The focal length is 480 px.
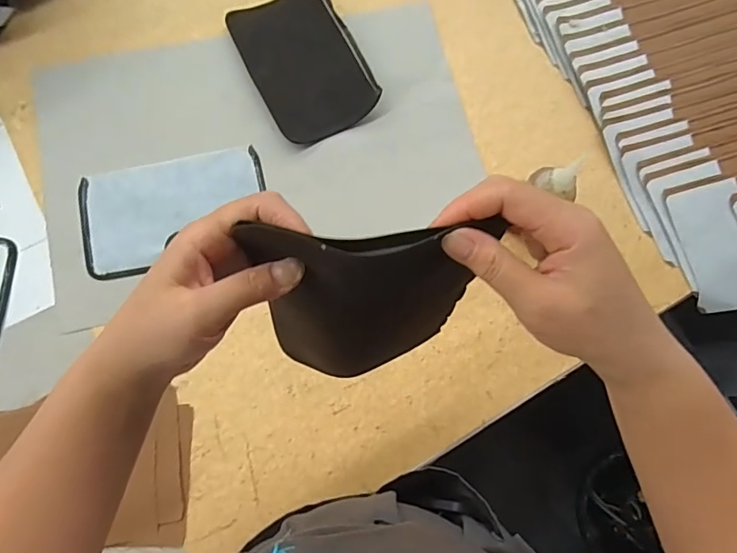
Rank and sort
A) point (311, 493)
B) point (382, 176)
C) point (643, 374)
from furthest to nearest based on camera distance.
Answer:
point (382, 176) → point (311, 493) → point (643, 374)

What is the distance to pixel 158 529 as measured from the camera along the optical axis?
0.51 metres

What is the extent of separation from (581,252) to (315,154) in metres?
0.46

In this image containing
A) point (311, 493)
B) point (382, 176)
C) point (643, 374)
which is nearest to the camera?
point (643, 374)

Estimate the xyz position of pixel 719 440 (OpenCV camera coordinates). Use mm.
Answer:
(173, 81, 234)

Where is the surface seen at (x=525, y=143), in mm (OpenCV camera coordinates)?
(212, -180, 633)

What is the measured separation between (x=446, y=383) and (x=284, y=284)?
0.36 m

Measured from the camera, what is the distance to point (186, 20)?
0.64 metres

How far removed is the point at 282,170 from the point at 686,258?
1.708ft

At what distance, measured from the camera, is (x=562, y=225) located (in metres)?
0.21

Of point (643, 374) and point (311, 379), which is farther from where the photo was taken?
point (311, 379)

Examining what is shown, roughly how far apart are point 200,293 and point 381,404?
0.37 metres

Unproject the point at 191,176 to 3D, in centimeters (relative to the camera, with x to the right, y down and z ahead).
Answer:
(-22.1, -12.5, 59.4)

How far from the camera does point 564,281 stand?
0.22 metres

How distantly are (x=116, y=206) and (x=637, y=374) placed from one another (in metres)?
0.57

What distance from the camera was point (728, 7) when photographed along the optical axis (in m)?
0.66

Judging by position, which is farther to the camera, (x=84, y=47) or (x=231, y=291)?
(x=84, y=47)

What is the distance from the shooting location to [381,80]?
619 millimetres

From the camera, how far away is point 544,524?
104.7 centimetres

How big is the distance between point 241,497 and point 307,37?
56.3cm

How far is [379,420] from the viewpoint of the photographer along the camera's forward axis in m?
0.55

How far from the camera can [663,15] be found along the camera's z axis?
65.6cm
